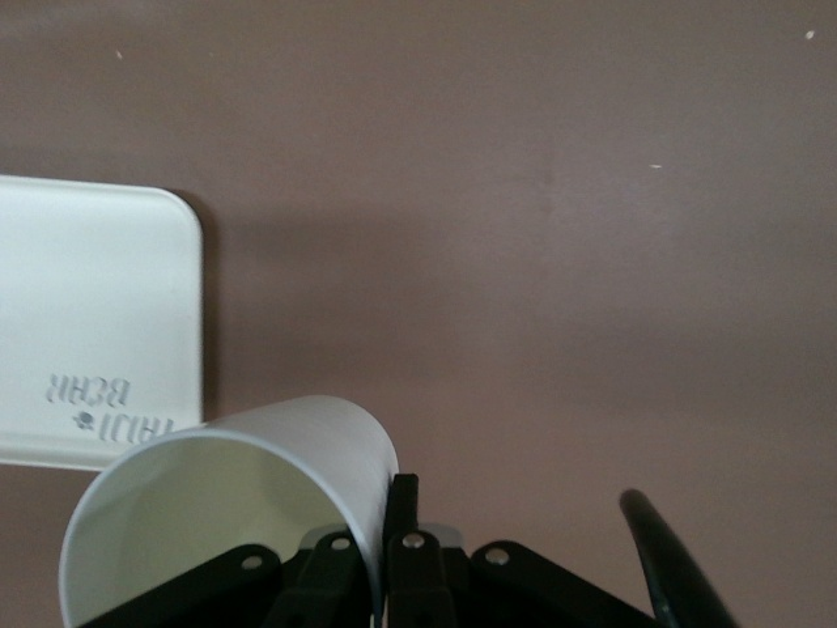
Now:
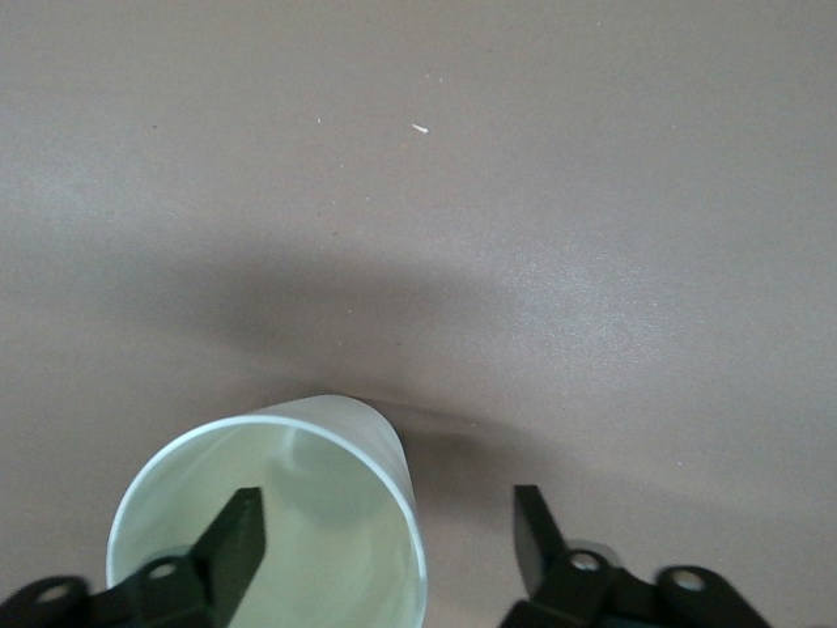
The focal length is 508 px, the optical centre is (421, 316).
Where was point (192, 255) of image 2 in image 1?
[546, 262]
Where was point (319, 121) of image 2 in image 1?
[602, 174]
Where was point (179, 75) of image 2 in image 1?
[521, 166]
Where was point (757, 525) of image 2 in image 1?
out of view
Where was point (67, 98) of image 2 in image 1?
[461, 194]
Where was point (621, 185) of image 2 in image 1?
[771, 172]
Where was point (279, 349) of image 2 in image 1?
[601, 300]
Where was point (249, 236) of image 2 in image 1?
[575, 245]
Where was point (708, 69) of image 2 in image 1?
[812, 96]
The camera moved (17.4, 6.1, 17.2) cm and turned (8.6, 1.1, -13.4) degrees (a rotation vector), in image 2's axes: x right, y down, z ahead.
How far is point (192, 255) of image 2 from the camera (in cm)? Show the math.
In image 1: (546, 262)
Lens distortion: small
Without the rotation = (546, 262) rotated by (-8.6, -1.1, 13.4) degrees = (536, 367)
Parallax in x = 536 − 192 = 344 px
Pixels from centre = 536 − 421 = 115 px
Depth = (focal length × move right − pixels from centre × move ahead) ÷ parallax = (508 × 17.4 − 115 × 17.2) ÷ 344 = (8839.2 − 1978) ÷ 344 = 6861.2 ÷ 344 = 19.9 cm
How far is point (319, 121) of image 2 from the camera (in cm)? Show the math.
In image 1: (602, 174)
Lens distortion: small
Without the rotation = (602, 174) rotated by (-8.6, -1.1, 13.4) degrees = (605, 296)
Parallax in x = 605 − 319 = 286 px
Pixels from centre = 605 − 421 = 184 px
Depth = (focal length × move right − pixels from centre × move ahead) ÷ parallax = (508 × 17.4 − 184 × 17.2) ÷ 286 = (8839.2 − 3164.8) ÷ 286 = 5674.4 ÷ 286 = 19.8 cm
